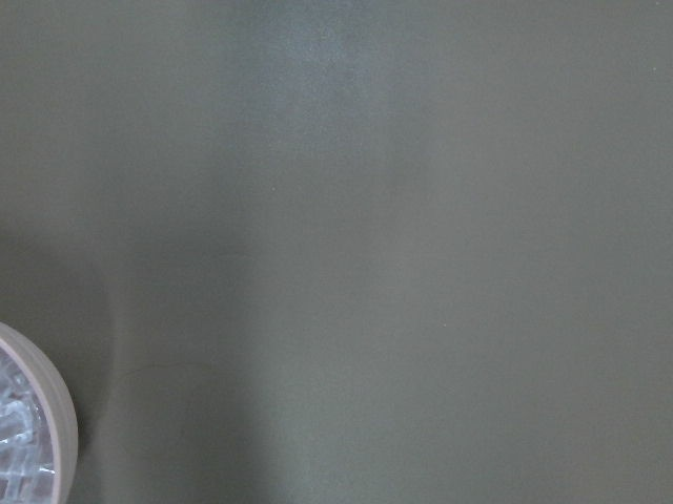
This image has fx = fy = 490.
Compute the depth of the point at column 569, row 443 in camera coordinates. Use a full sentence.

In this image, the depth of the point at column 569, row 443 is roughly 392mm.

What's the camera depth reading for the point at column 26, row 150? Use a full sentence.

The point at column 26, row 150 appears at a camera distance of 373mm.

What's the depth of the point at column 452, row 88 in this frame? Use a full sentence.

Looking through the camera, the point at column 452, row 88 is about 403mm away.

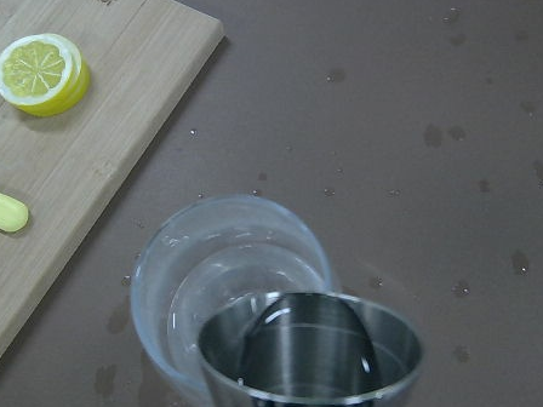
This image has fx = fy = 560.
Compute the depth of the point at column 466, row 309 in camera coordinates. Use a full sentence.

In this image, the depth of the point at column 466, row 309 is roughly 356mm.

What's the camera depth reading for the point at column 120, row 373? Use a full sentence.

The point at column 120, row 373 appears at a camera distance of 355mm.

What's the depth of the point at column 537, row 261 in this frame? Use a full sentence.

Looking through the camera, the point at column 537, row 261 is about 365mm away.

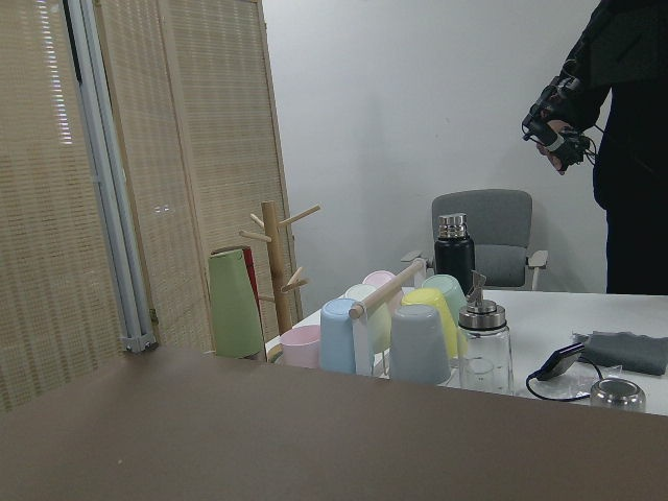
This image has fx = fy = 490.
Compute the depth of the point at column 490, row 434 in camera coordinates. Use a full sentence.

In this image, the depth of the point at column 490, row 434 is roughly 418mm.

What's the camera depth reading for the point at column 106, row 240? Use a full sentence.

The point at column 106, row 240 appears at a camera distance of 664mm.

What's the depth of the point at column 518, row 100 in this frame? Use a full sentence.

Looking through the camera, the point at column 518, row 100 is about 2164mm away.

